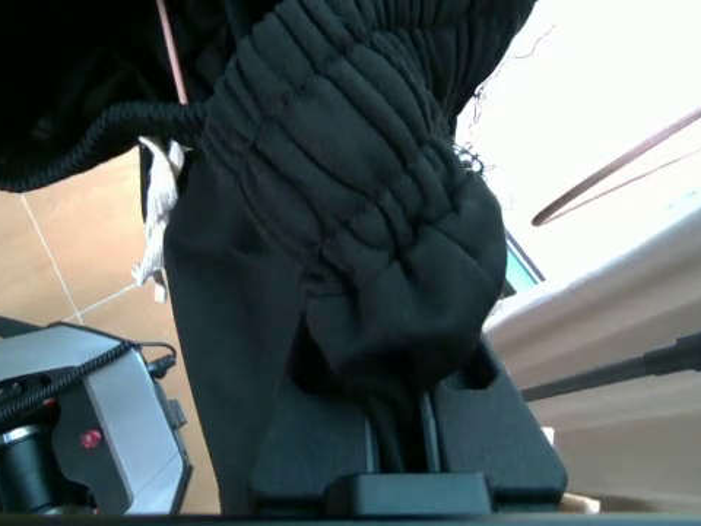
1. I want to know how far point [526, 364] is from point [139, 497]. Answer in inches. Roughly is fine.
Around 30 in.
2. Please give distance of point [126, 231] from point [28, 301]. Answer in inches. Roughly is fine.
Around 11 in.
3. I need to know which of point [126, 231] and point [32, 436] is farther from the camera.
Point [126, 231].
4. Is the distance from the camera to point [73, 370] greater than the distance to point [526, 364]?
No.
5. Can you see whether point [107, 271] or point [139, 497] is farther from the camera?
Point [107, 271].
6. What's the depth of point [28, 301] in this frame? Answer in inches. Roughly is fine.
Around 41 in.
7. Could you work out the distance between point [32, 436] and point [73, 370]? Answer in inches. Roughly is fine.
Around 5 in.
